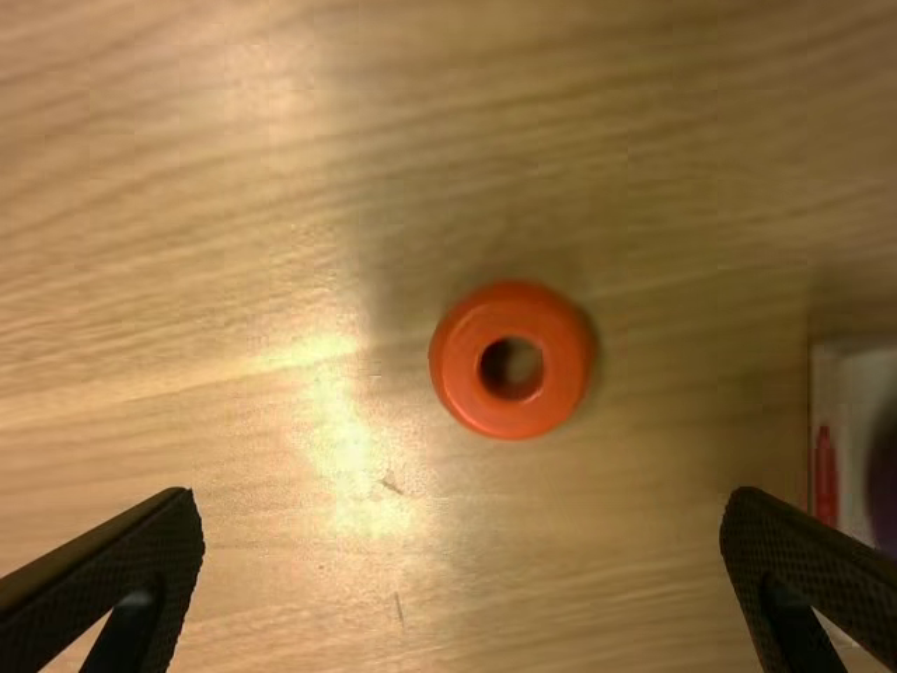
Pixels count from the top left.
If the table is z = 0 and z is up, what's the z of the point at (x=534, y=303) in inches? 0.7
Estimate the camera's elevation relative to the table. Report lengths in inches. 6.2
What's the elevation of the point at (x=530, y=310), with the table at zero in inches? 0.8
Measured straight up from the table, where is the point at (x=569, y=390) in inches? 0.8
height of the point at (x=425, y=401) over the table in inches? 0.0
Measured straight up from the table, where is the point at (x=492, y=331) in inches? 0.8
